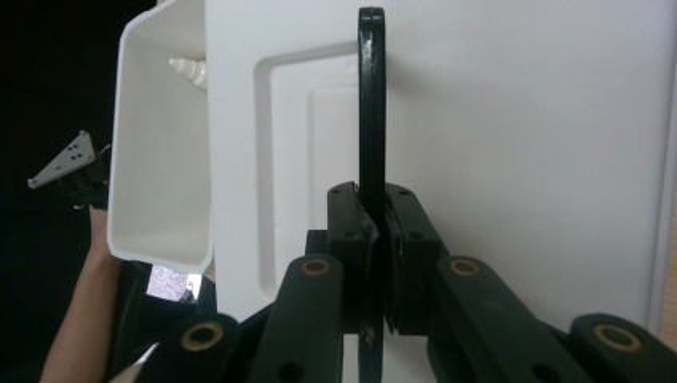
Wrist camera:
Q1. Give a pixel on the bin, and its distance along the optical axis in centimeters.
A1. 162,160, 39.5 cm

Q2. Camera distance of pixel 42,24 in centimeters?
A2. about 96.3 cm

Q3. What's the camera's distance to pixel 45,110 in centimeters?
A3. about 100.9 cm

